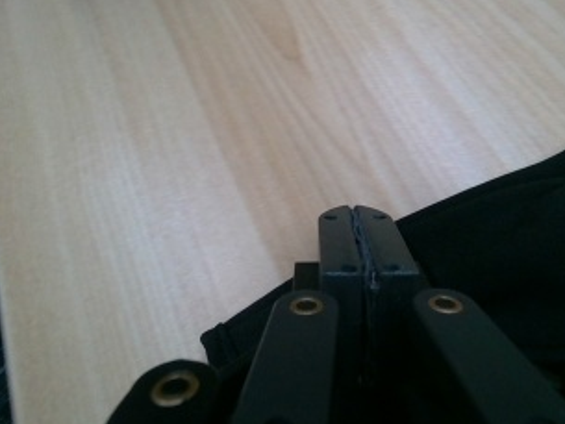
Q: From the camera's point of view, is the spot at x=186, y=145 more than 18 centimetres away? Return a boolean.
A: False
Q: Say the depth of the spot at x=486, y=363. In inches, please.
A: 2.0
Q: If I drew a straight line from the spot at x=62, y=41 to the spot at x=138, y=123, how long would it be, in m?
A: 0.062
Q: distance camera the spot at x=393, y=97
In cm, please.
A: 13.3
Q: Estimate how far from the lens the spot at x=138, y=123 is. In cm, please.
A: 15.0
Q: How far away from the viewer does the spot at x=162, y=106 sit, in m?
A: 0.151
